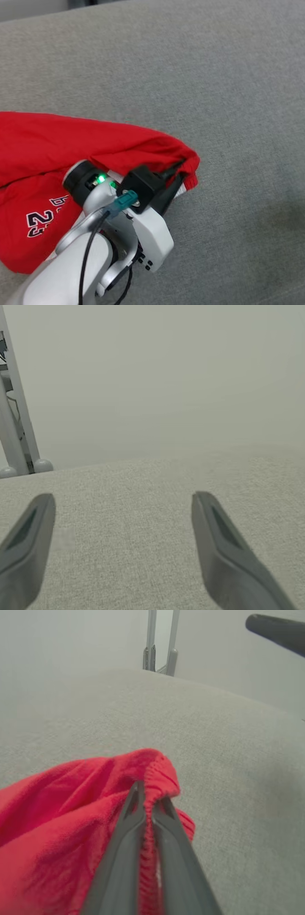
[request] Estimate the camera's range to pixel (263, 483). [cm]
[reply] Pixel (263, 483) appears at a camera distance of 36.3 centimeters.
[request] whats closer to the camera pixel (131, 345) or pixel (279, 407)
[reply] Out of pixel (131, 345) and pixel (279, 407), closest to the camera is pixel (131, 345).
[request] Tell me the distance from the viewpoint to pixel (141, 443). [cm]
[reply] The camera is separated from pixel (141, 443) by 74.7 centimeters.
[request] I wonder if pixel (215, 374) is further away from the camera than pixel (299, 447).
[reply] no
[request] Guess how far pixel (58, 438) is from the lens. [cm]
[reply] Measured from the camera, pixel (58, 438) is 70.2 centimeters away.
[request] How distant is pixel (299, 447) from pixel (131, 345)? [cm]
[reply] Taking depth into account, pixel (131, 345) and pixel (299, 447) are 46.4 centimeters apart.
